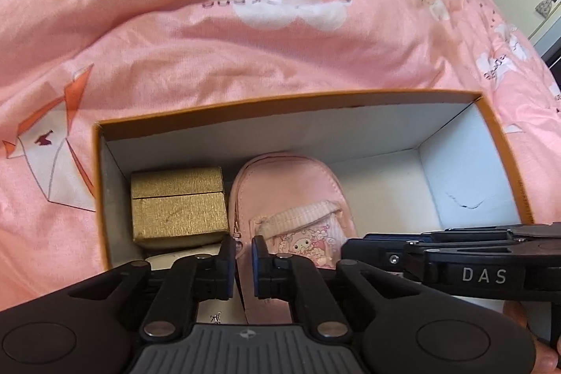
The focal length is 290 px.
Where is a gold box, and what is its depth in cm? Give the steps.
Position in the image: (179, 207)
Edge pixels: (131, 212), (225, 205)
Size in the image = √((225 − 131)² + (212 − 205)²) = 94 px
Physical size ≈ 5.7 cm
Distance = focal length × physical size / size in the image = 290 × 5.7 / 94 = 17.6 cm
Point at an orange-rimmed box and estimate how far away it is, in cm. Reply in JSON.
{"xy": [417, 161], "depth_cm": 28.6}
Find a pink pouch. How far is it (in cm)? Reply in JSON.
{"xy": [288, 198], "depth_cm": 19.1}
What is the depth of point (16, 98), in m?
0.192
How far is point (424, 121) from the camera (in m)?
0.221
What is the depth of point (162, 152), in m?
0.161
